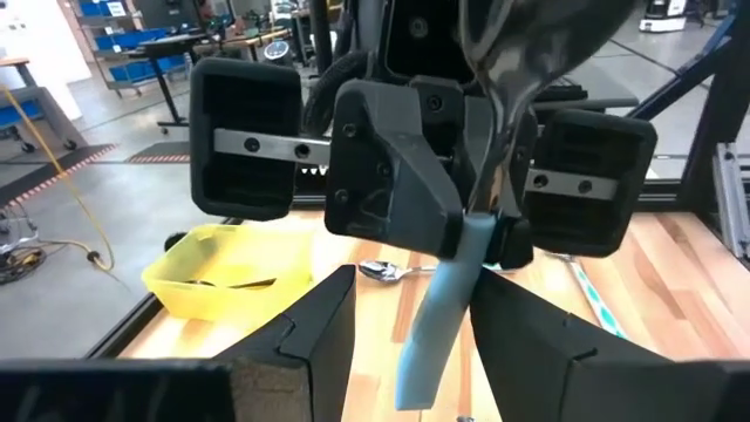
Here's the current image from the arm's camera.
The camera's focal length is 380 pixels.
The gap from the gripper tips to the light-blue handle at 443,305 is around 1.4 cm.
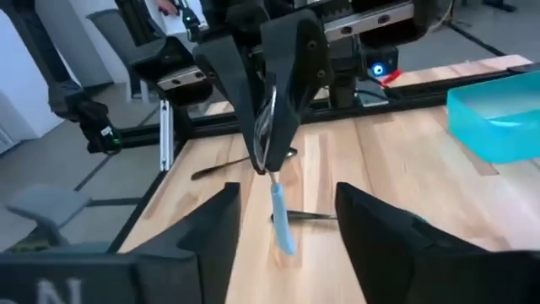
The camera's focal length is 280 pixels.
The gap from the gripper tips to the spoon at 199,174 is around 43.4 cm.
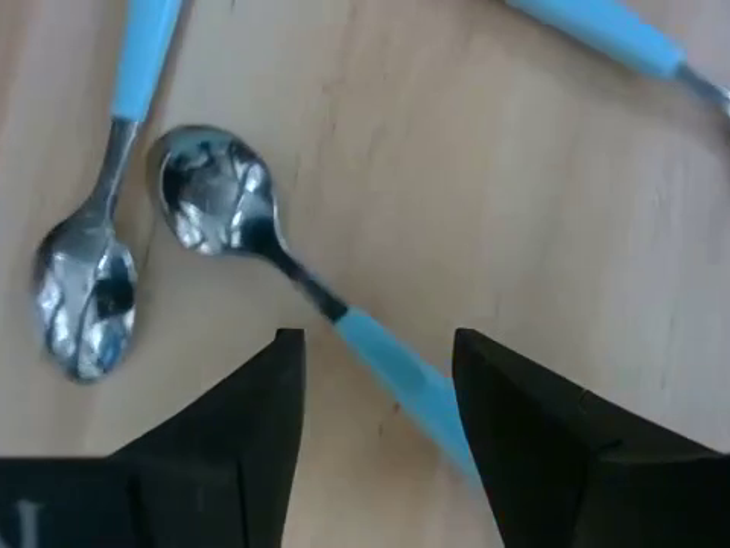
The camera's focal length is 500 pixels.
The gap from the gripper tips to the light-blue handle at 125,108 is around 9.3 cm.
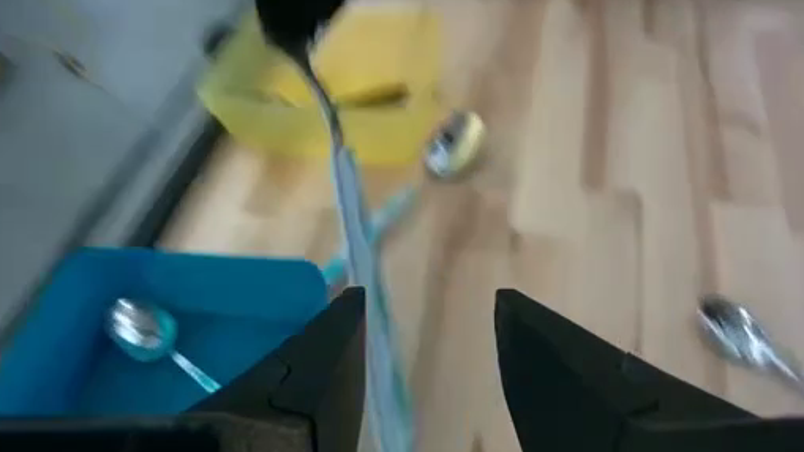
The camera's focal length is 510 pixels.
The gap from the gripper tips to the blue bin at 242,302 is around 26.6 cm.
